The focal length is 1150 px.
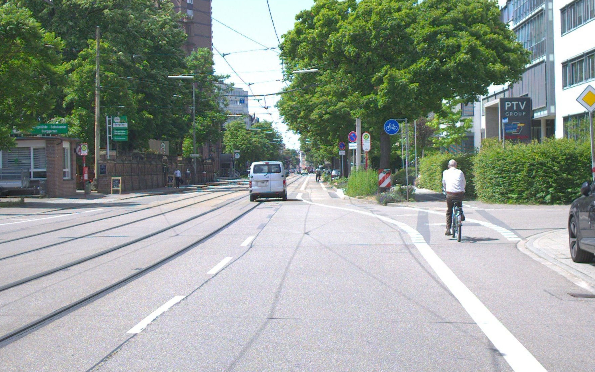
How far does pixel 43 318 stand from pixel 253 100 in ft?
214

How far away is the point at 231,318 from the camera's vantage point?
1173cm

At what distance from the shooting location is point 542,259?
63.8 feet

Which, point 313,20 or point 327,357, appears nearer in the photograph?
point 327,357

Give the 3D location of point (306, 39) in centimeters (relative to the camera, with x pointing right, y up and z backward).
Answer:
(41, 656, -5193)

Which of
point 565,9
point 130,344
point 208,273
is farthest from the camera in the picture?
point 565,9

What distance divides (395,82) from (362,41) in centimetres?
293

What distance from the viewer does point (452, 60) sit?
2110 inches

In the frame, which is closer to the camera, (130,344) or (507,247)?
(130,344)

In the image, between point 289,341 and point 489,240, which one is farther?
point 489,240

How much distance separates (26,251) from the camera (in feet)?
70.9

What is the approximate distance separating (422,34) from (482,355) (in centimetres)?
3832

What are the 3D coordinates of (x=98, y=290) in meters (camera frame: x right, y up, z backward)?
(-2.50, -1.30, -14.43)

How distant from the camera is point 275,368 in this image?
351 inches

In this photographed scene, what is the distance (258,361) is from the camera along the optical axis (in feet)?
30.1

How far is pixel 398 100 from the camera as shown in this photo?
147ft

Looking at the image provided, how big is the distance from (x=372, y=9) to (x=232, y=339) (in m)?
38.8

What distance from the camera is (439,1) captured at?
157 feet

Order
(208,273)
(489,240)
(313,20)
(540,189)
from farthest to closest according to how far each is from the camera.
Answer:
1. (313,20)
2. (540,189)
3. (489,240)
4. (208,273)

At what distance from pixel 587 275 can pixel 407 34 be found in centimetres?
3298

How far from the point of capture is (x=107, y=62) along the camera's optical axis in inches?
3113

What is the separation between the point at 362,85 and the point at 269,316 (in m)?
36.2

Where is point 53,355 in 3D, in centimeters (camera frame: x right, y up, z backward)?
(-201, -138, -947)
